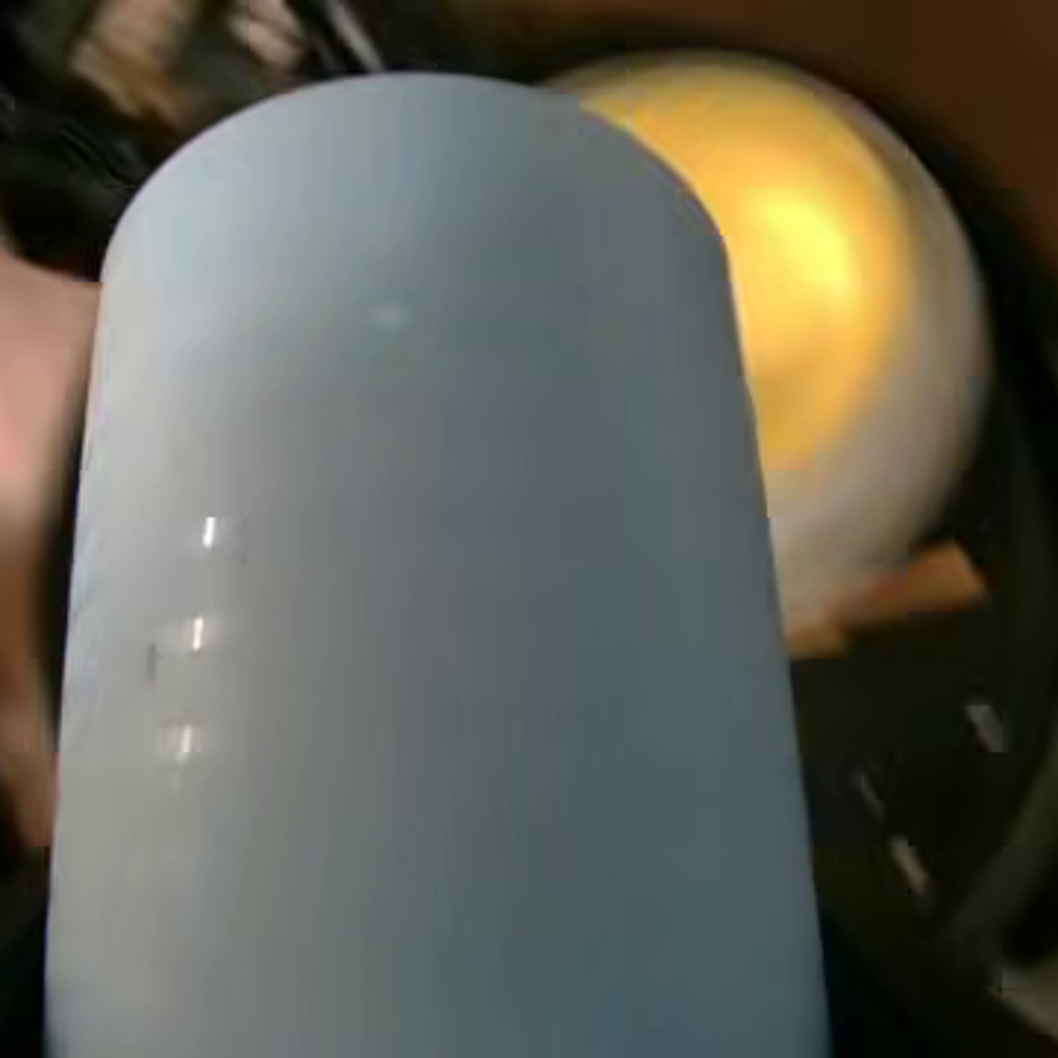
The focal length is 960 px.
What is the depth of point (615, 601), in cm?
6.9
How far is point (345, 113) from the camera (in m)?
0.08
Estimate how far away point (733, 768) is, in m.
0.07
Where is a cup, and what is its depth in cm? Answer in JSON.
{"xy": [424, 589], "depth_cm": 6.5}
